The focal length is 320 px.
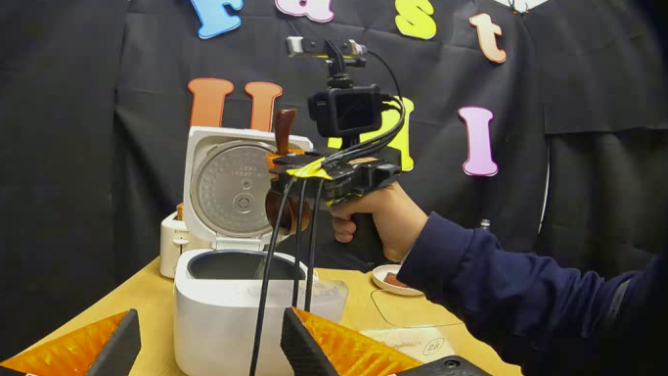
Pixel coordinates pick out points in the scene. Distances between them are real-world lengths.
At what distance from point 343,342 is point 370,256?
0.836ft

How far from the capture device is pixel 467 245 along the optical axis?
0.342 meters

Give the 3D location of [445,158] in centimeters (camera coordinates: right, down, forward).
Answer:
(41.6, -11.4, 108.9)

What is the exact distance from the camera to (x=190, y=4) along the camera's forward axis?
2.889 ft

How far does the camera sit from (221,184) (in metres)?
0.518

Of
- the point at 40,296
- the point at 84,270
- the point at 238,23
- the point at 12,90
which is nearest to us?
the point at 12,90

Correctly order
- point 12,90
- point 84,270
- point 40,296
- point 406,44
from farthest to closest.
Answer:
point 406,44 → point 84,270 → point 40,296 → point 12,90

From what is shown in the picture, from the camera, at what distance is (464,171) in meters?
1.093

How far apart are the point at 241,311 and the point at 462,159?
3.330 feet

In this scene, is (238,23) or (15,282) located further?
(238,23)

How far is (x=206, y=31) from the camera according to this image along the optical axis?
90.7 centimetres

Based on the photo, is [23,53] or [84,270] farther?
[84,270]

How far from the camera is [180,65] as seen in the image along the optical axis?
892 mm

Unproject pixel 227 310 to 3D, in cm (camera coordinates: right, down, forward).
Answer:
(-10.4, 15.1, 29.7)

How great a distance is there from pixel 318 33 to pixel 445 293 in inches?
40.00

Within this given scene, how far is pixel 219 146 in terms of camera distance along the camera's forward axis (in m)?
0.493

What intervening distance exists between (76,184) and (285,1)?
1027 millimetres

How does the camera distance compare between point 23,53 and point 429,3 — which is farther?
point 429,3

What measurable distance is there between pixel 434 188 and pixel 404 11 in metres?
0.783

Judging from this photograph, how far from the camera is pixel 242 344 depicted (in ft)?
1.035

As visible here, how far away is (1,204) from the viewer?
415 mm

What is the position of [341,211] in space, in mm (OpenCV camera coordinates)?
(10, 30, 350)

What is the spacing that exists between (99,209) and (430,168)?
1125 millimetres
